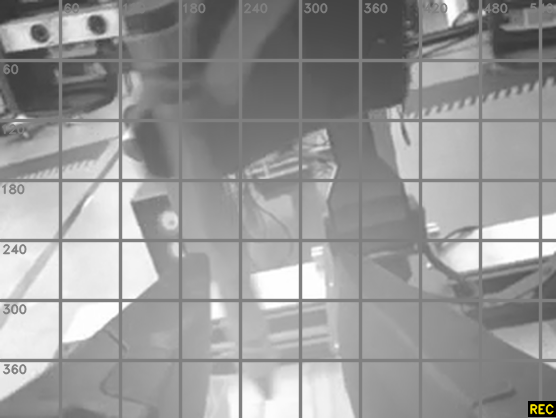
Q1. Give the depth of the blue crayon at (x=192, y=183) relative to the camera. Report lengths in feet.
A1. Around 0.3 ft

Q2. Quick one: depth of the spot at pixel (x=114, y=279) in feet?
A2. Around 9.3 ft

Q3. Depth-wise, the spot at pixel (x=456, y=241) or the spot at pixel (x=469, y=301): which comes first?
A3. The spot at pixel (x=469, y=301)

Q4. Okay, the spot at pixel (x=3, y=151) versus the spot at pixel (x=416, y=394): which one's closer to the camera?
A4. The spot at pixel (x=416, y=394)

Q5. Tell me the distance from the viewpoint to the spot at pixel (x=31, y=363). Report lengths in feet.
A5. Around 7.9 ft

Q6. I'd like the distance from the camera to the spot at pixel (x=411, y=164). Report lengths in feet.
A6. Around 10.4 ft

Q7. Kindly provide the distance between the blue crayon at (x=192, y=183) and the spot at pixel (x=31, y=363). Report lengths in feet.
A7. Around 8.4 ft

